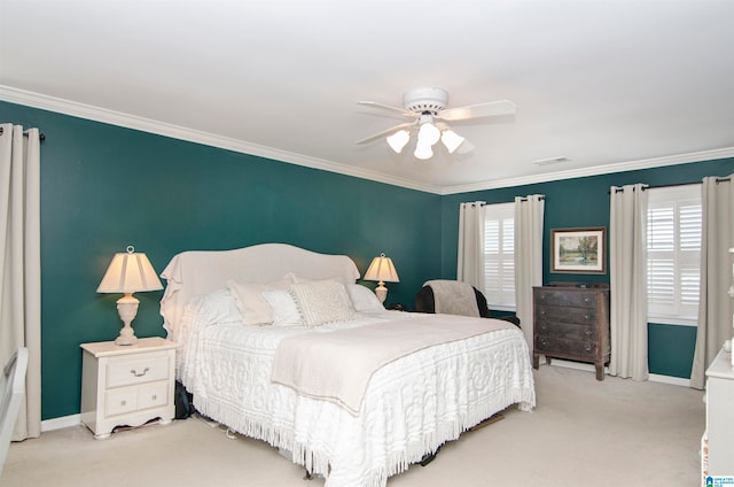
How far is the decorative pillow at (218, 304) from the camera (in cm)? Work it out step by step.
Opposite edges: (199, 313), (240, 313)
Physical size ≈ 33.3 cm
Apparent size = 240 - 199 = 41 px
Focal length ≈ 470 px
Depth = focal length × physical size / apparent size = 470 × 33.3 / 41 = 381.7 cm
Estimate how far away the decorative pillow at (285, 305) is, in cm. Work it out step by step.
Opposite edges: (277, 289), (289, 326)
Physical size ≈ 31.4 cm
Apparent size = √((289 - 277)² + (326 - 289)²) = 39 px
Depth = focal length × physical size / apparent size = 470 × 31.4 / 39 = 378.4 cm
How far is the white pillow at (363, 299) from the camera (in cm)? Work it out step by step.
Opposite edges: (346, 286), (384, 309)
Physical size ≈ 46.0 cm
Apparent size = √((384 - 346)² + (309 - 286)²) = 44 px
Depth = focal length × physical size / apparent size = 470 × 46.0 / 44 = 491.4 cm
